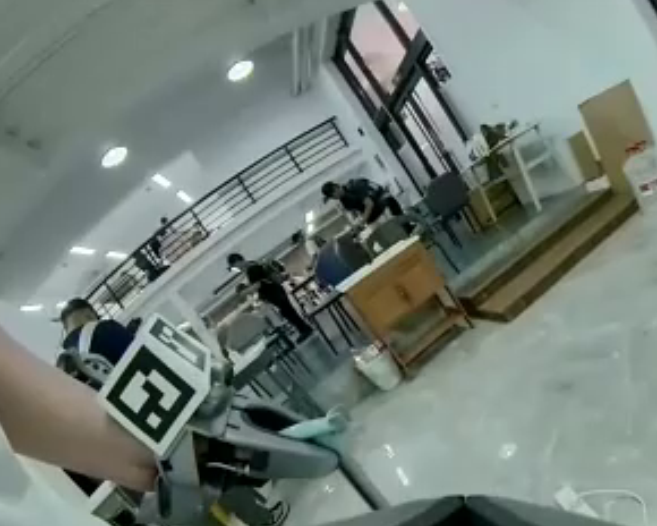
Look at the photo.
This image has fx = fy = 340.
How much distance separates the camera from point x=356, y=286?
2.13 meters
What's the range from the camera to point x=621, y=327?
1.06 meters
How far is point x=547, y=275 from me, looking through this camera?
1.90 meters
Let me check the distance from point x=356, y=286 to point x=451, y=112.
3.48 meters
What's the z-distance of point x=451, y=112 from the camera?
4.40 meters
